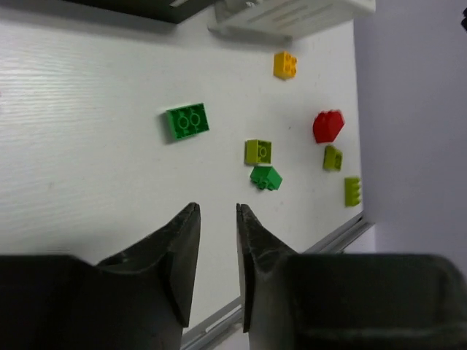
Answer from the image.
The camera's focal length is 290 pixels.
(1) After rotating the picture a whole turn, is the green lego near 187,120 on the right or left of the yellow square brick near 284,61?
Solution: left
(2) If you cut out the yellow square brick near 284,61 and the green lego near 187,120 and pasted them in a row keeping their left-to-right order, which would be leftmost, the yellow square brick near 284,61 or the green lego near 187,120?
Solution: the green lego
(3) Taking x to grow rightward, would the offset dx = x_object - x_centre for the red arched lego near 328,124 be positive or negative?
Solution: positive
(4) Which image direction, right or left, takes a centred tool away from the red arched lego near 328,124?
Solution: left
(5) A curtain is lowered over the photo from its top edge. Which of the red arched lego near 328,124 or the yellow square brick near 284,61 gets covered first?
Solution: the yellow square brick
